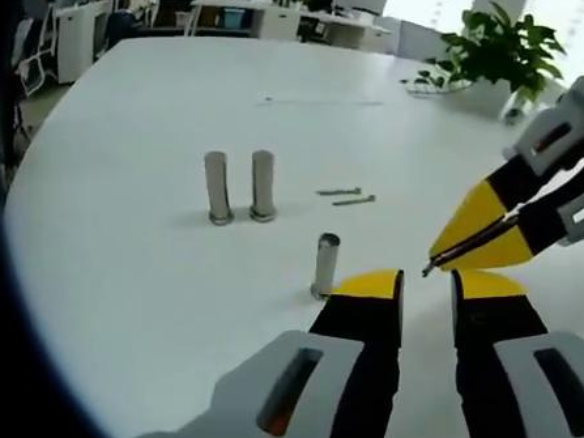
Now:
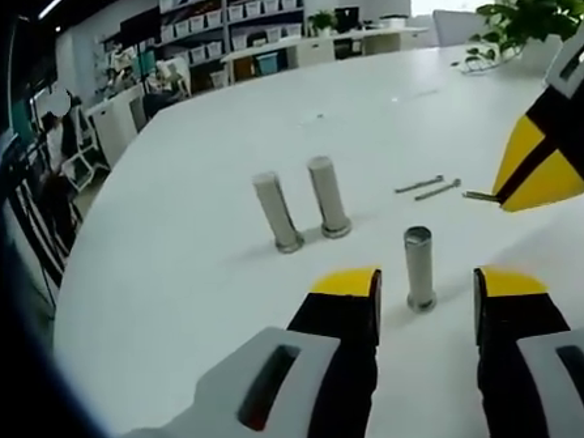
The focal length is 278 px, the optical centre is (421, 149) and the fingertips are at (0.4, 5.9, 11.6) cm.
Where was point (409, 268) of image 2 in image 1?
[318, 264]
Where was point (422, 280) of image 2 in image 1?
[325, 276]
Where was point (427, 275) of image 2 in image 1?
[331, 273]
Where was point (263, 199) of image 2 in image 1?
[209, 174]
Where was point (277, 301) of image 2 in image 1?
[203, 273]
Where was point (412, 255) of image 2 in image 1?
[322, 255]
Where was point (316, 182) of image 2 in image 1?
[256, 169]
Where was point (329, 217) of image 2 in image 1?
[260, 203]
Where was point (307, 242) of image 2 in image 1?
[236, 219]
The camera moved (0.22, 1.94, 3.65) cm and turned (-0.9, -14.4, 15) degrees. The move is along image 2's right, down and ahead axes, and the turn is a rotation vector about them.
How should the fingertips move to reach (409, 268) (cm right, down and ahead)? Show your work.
In image 1: (318, 264)
Lens distortion: too large to triangulate
Estimated depth ≈ 13.6 cm
Right of the camera ≈ -0.6 cm
Down from the camera ≈ 6.2 cm
From the fingertips = (right, down, depth) - fingertips = (-0.6, 6.2, 13.6) - (0.4, 5.9, 11.6) = (-1.0, 0.3, 2.0) cm
Between the fingers? no
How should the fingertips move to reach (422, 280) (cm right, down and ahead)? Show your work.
In image 1: (325, 276)
Lens distortion: too large to triangulate
Estimated depth ≈ 13.9 cm
Right of the camera ≈ 0.0 cm
Down from the camera ≈ 7.1 cm
From the fingertips = (right, down, depth) - fingertips = (0.0, 7.1, 13.9) - (0.4, 5.9, 11.6) = (-0.4, 1.2, 2.3) cm
Between the fingers? no
